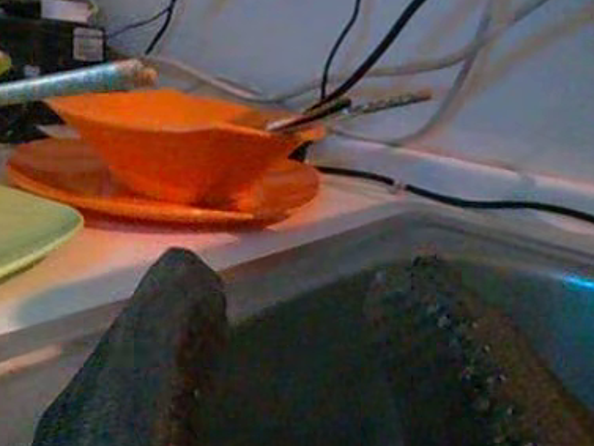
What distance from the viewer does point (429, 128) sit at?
534 mm

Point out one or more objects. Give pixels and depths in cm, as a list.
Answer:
- orange bowl [175,141]: 36.1 cm
- orange plate [95,193]: 39.5 cm

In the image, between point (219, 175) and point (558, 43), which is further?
point (558, 43)

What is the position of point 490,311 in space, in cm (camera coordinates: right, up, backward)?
(2.5, -1.1, -8.3)

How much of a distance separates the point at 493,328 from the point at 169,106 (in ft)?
1.510

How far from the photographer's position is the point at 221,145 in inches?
14.51

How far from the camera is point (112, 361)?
0.071m

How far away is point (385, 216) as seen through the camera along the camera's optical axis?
0.464 m

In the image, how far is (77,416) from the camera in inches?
2.54

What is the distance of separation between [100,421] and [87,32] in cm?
67.9

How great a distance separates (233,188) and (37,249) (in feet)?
0.541

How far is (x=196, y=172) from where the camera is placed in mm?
389

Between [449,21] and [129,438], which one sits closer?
[129,438]

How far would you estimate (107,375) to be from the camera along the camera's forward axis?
0.225 ft

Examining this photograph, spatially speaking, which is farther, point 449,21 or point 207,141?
point 449,21

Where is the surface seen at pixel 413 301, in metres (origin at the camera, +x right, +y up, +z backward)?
(0.016, -0.011, -0.089)

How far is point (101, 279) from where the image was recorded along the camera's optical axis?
0.292 m

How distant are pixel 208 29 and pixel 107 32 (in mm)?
165
